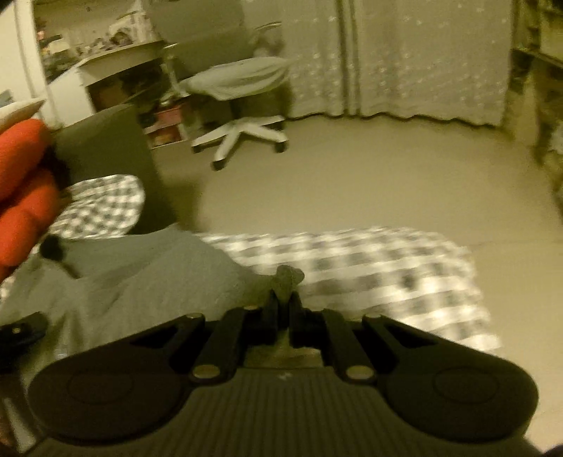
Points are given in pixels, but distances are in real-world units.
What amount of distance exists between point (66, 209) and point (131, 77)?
123.9 cm

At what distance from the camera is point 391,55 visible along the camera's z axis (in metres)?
1.127

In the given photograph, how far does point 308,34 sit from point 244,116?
0.619 meters

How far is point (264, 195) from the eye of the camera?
988mm

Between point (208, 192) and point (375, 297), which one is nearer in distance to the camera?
point (375, 297)

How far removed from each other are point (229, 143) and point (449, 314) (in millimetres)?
1213

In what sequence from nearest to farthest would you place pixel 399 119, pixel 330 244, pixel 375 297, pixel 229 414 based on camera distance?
pixel 229 414, pixel 375 297, pixel 330 244, pixel 399 119

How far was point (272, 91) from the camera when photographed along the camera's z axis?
4.592ft

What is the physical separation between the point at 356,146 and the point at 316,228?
602 mm

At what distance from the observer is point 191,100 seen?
4.790 feet

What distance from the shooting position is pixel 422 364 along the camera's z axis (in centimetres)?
5.7

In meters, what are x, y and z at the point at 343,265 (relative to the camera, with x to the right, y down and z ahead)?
(0.051, 0.027, 0.216)

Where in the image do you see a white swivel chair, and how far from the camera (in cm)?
(240, 81), 91.8 cm

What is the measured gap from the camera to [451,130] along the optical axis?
50.45 inches

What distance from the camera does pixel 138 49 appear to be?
87.7 centimetres

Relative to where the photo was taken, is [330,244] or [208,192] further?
[208,192]

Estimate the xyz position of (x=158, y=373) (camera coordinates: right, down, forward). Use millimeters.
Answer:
(-31, 35, 54)

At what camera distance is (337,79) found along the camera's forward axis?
4.298 ft
